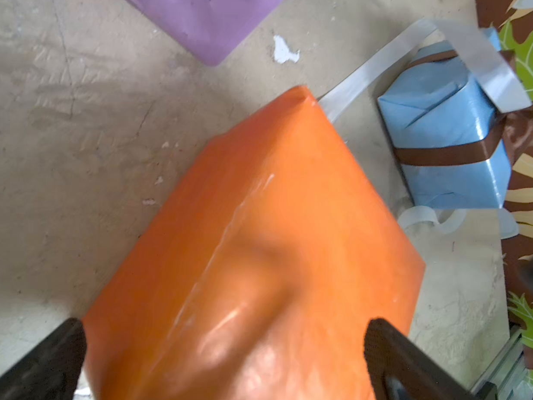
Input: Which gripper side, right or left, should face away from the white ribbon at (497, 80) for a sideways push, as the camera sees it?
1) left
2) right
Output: 1)
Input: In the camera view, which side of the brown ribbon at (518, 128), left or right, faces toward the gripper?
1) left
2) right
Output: 1)
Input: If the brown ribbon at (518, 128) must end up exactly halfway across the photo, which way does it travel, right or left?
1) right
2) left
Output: 2)
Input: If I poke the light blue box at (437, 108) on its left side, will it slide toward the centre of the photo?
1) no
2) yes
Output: 1)
